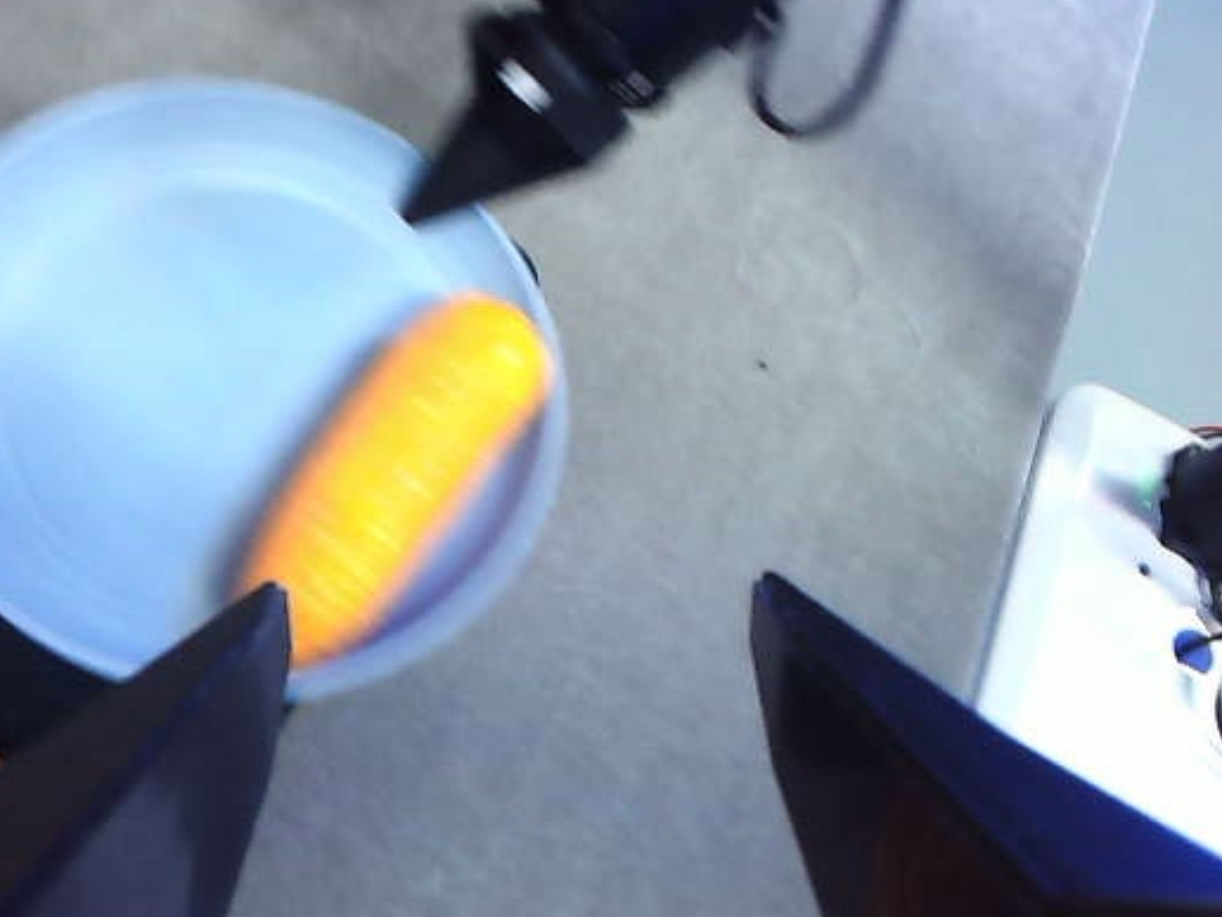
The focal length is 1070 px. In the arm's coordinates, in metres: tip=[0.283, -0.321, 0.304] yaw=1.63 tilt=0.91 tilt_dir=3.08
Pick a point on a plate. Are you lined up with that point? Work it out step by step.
Plate: pixel (107, 325)
Going straight down, the gripper lands at: (396, 869)
Gap right in the image ≈ -0.113 m
Gap up in the image ≈ 0.164 m
Image right, in the arm's axes = (cos(yaw), sin(yaw)) = (cos(1.63), sin(1.63)) = (-0.059, 0.998)
Image up, in the arm's axes = (-sin(yaw), cos(yaw)) = (-0.998, -0.059)
Move = gap right × image right + gap up × image up = -0.113 × (-0.059, 0.998) + 0.164 × (-0.998, -0.059) = (-0.157, -0.122) m
Goal = tip + move = (0.283, -0.321) + (-0.157, -0.122) = (0.126, -0.443) m
Distance to move = √((-0.157)² + (-0.122)²) = 0.199 m
Lined up (within 0.02 m)? 0.199 ≥ 0.02, so no
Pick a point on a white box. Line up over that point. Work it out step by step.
White box: pixel (1123, 610)
Going straight down, the gripper lands at: (396, 869)
Gap right in the image ≈ 0.303 m
Gap up in the image ≈ 0.105 m
Image right, in the arm's axes = (cos(yaw), sin(yaw)) = (cos(1.63), sin(1.63)) = (-0.059, 0.998)
Image up, in the arm's axes = (-sin(yaw), cos(yaw)) = (-0.998, -0.059)
Move = gap right × image right + gap up × image up = 0.303 × (-0.059, 0.998) + 0.105 × (-0.998, -0.059) = (-0.123, 0.296) m
Goal = tip + move = (0.283, -0.321) + (-0.123, 0.296) = (0.160, -0.025) m
Distance to move = √((-0.123)² + 0.296²) = 0.321 m
Already lined up (within 0.02 m)? 0.321 ≥ 0.02, so no
